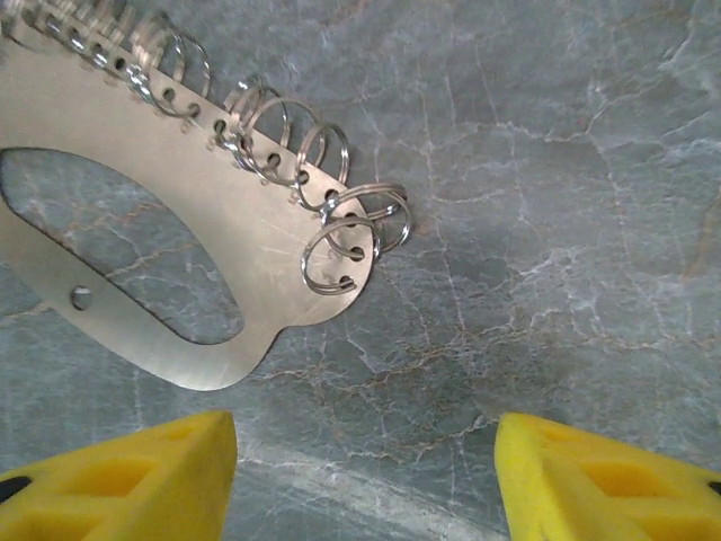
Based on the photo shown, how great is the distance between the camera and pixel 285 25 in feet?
0.417

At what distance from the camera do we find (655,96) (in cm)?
10.8

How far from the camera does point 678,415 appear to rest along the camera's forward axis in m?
0.108

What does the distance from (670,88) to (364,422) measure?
0.117 metres

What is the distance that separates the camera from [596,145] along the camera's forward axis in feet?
0.364

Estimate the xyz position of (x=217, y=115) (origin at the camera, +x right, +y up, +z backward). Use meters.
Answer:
(-0.044, 0.045, -0.131)

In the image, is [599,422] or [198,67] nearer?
[599,422]

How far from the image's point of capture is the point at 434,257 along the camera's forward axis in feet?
0.391

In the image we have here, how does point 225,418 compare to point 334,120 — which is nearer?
point 225,418

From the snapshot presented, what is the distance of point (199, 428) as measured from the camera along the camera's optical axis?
8.0 centimetres

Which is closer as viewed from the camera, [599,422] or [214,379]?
[599,422]

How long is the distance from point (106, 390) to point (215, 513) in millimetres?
79

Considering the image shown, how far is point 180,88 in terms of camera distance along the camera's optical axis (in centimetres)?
13.4

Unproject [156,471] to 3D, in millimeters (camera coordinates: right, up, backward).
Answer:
(-32, -31, -66)

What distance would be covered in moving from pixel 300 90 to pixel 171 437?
0.096 metres

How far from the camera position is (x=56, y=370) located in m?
0.143

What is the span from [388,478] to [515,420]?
52 millimetres
